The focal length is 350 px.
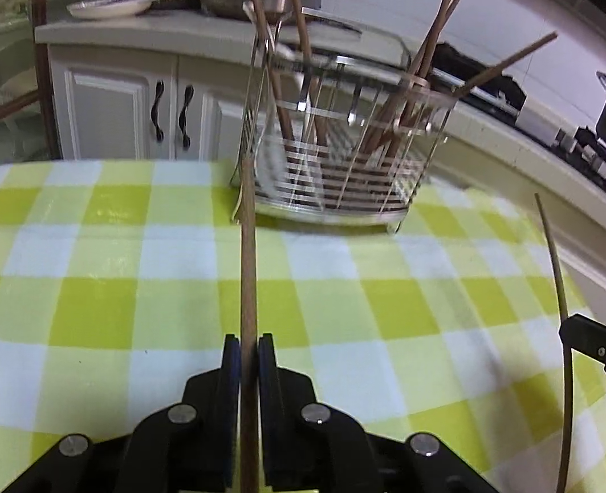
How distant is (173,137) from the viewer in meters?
0.628

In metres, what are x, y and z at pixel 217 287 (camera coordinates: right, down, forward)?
(-0.059, 0.029, 0.237)

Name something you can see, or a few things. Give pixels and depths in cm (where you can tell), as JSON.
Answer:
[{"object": "white counter", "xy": [136, 27], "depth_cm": 48.4}, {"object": "brown wooden chopstick", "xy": [248, 255], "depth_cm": 16.4}, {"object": "wire utensil holder", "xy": [336, 146]}]

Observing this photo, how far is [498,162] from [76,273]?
54.5cm

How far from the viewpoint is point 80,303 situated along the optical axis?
196mm

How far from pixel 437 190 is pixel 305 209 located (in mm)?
237

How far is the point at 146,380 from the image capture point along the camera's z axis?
0.175 meters

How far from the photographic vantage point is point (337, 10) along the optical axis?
0.865 meters

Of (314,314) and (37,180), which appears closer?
(314,314)

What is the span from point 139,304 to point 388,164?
8.51 inches

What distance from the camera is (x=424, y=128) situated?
244 mm

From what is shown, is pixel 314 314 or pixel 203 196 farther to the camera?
pixel 203 196

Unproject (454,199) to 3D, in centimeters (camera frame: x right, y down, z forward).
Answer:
(20.0, -6.1, 43.0)

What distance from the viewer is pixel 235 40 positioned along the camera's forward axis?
0.460 m

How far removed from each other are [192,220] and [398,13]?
0.922 metres

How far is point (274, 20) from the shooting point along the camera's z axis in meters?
0.633

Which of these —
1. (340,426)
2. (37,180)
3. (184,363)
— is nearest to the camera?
(340,426)

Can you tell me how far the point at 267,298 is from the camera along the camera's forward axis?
0.792 ft
